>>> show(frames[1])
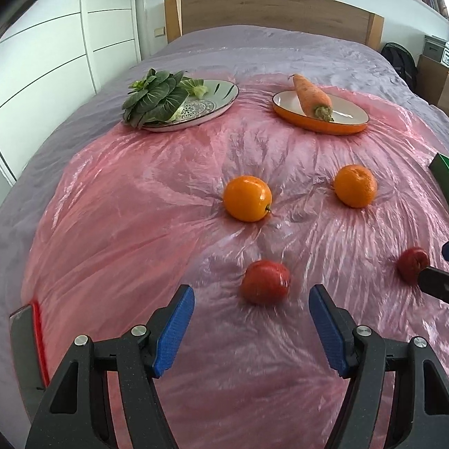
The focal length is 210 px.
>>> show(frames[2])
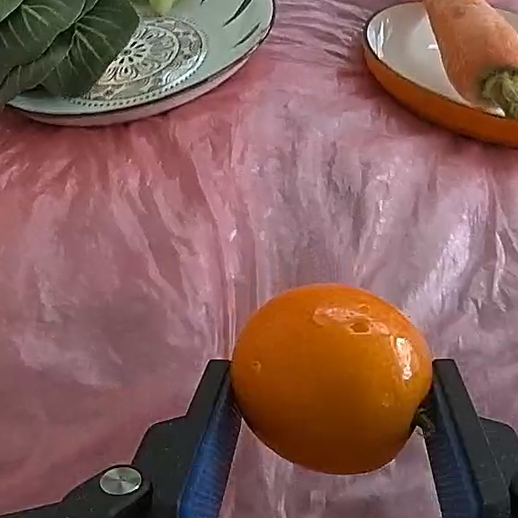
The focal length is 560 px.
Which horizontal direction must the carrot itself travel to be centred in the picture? Left
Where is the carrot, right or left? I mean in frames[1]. Right
